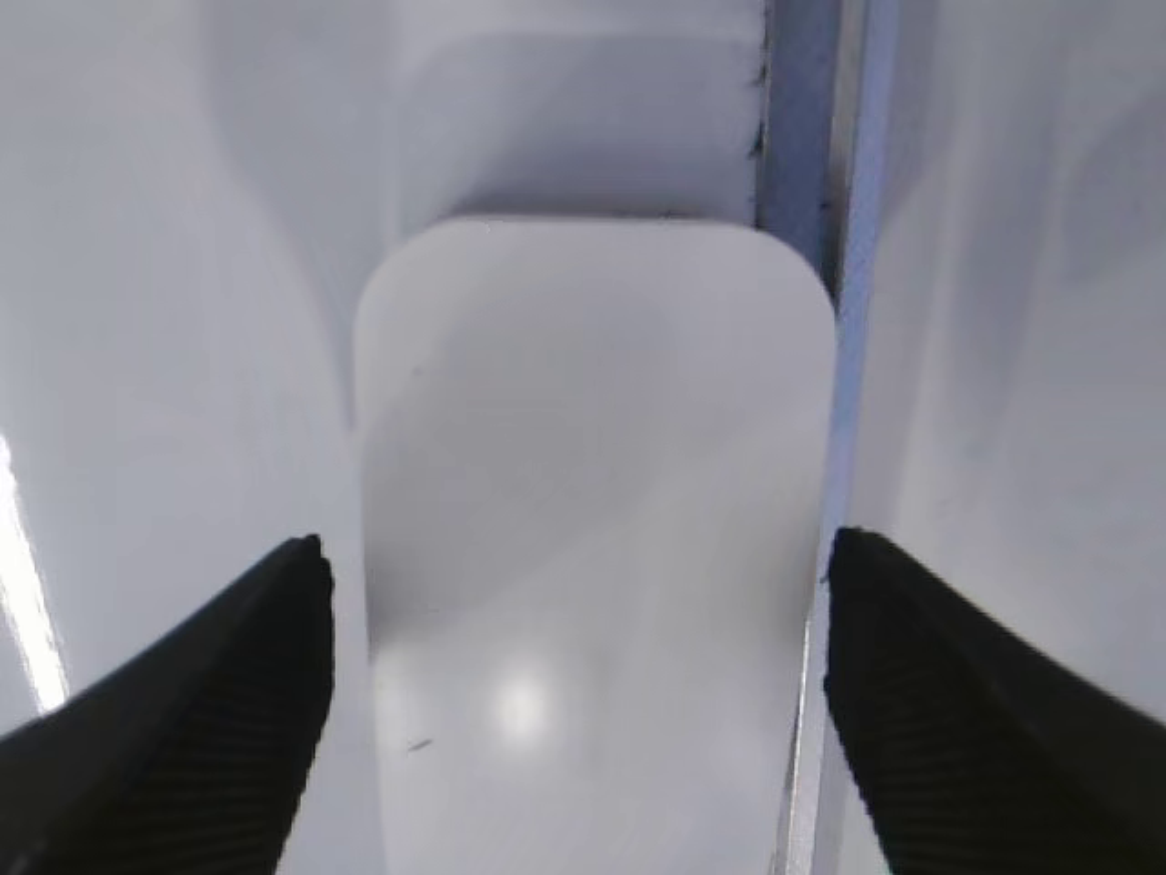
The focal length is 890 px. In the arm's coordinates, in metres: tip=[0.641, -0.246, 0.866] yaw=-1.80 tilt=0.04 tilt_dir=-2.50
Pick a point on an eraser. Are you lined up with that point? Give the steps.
Eraser: pixel (593, 494)
Going straight down, the gripper lands at: (578, 591)
Error right in the picture ≈ 0.002 m
Error up in the picture ≈ 0.015 m
Picture right, in the arm's axes = (cos(yaw), sin(yaw)) = (cos(-1.80), sin(-1.80)) = (-0.227, -0.974)
Picture up, in the arm's axes = (-sin(yaw), cos(yaw)) = (0.974, -0.227)
Move = error right × picture right + error up × picture up = 0.002 × (-0.227, -0.974) + 0.015 × (0.974, -0.227) = (0.014, -0.005) m
New position = tip + move = (0.641, -0.246) + (0.014, -0.005) = (0.655, -0.251) m
Distance to move = √(0.014² + (-0.005)²) = 0.015 m
Lined up (within 0.02 m)? 0.015 < 0.02, so yes
